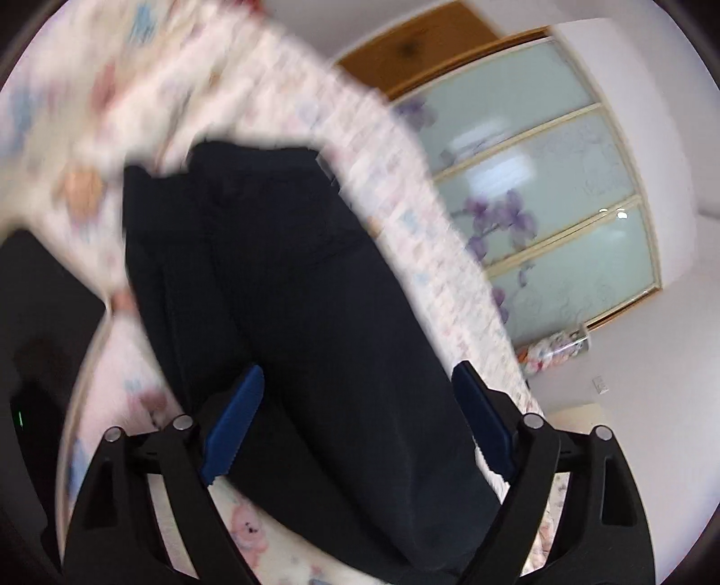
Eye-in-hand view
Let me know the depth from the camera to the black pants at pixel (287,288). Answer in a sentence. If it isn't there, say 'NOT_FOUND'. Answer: From the lens, the black pants at pixel (287,288) are about 15 cm away.
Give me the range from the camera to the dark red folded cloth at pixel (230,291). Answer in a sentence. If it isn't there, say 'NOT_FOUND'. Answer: NOT_FOUND
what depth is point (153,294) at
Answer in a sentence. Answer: The distance between the lens and point (153,294) is 9 cm.
